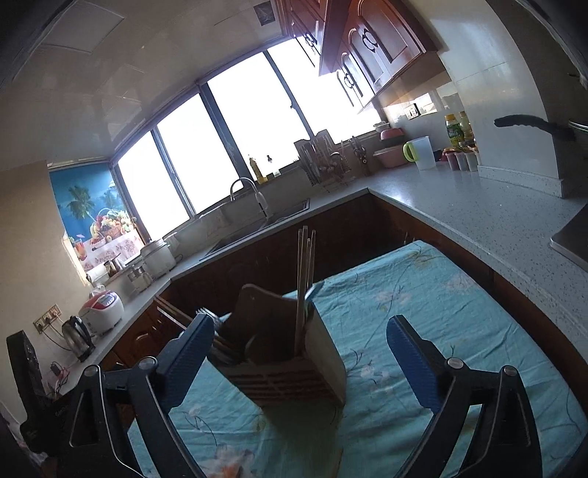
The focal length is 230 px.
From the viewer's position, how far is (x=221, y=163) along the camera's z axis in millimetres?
1821

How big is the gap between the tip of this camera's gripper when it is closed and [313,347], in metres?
0.114

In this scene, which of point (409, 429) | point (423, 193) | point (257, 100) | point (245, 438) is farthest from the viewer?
point (257, 100)

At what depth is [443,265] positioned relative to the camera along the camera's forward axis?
0.397 meters

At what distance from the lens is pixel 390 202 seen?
0.799m

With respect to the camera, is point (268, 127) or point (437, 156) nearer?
point (437, 156)

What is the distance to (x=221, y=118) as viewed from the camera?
5.453 feet

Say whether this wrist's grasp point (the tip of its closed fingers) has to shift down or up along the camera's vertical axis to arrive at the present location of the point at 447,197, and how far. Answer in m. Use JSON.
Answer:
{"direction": "up", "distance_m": 0.198}

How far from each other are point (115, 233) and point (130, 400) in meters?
2.380

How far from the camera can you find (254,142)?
1737mm

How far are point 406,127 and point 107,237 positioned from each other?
2.694 m

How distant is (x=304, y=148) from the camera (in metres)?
1.399

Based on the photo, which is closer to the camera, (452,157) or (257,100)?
(452,157)

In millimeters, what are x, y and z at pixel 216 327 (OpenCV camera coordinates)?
(-116, 106, 294)

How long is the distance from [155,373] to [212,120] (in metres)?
2.138

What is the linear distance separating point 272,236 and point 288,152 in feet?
2.914

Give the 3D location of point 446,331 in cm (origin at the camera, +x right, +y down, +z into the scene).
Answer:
(21.8, 11.6, 26.7)

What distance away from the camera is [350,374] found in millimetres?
293

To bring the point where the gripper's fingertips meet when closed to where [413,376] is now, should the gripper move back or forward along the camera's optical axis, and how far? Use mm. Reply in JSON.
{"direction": "back", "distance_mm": 54}

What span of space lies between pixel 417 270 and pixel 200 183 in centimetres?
198.9

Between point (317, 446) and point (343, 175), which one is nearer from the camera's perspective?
point (317, 446)

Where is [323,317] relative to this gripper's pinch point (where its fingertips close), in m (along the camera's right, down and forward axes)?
(0.049, 0.094, 0.315)

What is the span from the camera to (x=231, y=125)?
1.694m

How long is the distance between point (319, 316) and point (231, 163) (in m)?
1.876

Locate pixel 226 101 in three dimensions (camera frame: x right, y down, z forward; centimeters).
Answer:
(-63.9, -133.7, 161.0)

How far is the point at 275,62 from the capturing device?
4.775 feet

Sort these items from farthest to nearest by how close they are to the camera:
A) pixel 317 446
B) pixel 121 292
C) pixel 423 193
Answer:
pixel 121 292 → pixel 423 193 → pixel 317 446
